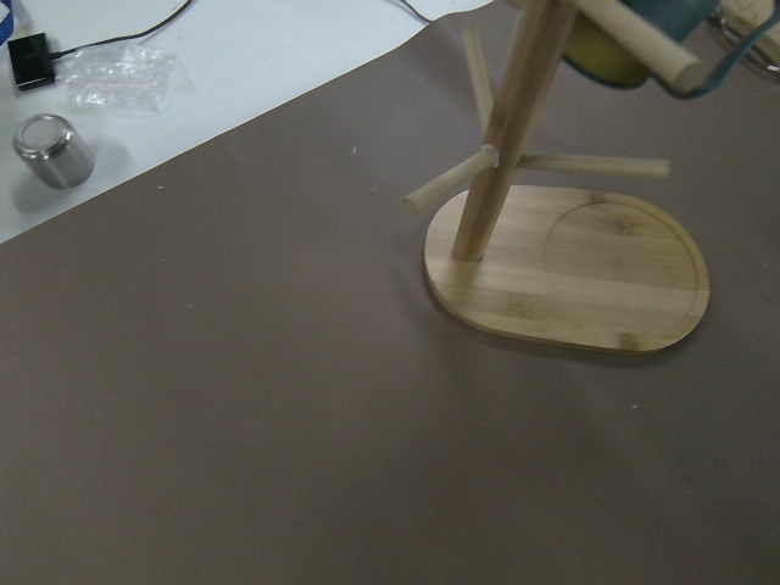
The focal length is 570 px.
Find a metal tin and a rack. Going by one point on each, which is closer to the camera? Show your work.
Metal tin: at (53, 149), depth ≈ 53.2 cm
Rack: at (561, 268), depth ≈ 43.5 cm
Depths: 43.5 < 53.2
Closer: rack
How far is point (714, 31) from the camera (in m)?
0.562
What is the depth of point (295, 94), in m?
0.632
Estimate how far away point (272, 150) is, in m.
0.479
